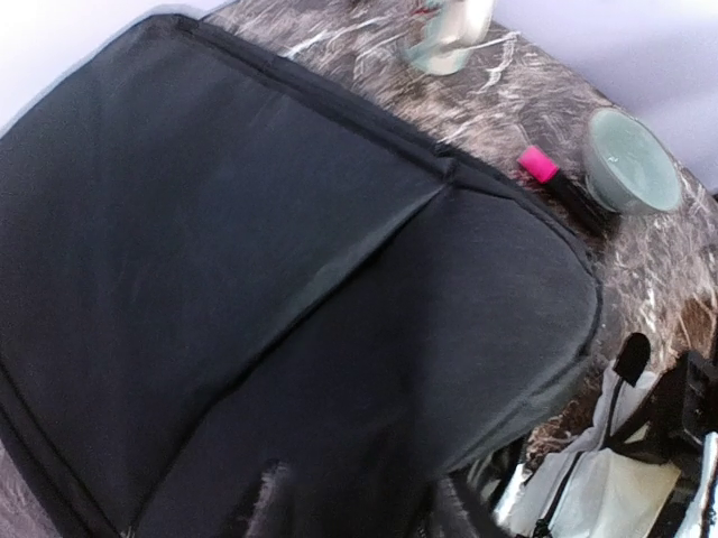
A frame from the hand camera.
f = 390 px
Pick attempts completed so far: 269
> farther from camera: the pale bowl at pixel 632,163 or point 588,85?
point 588,85
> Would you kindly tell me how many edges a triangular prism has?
Nine edges.
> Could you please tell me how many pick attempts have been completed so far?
So far, 269 pick attempts have been completed.
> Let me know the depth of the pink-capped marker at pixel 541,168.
31.7 centimeters
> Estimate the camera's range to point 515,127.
35.4 centimeters
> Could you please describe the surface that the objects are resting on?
They are resting on a marble-patterned surface with pale veins.
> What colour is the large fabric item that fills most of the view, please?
The large fabric item is black.
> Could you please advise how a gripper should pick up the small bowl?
Gently, by its rim.
